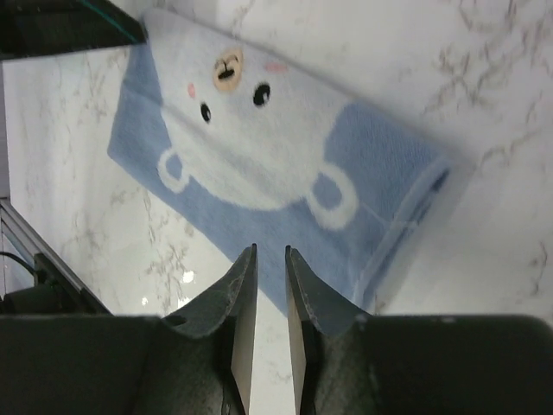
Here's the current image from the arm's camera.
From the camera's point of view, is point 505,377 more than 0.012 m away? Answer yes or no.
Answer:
yes
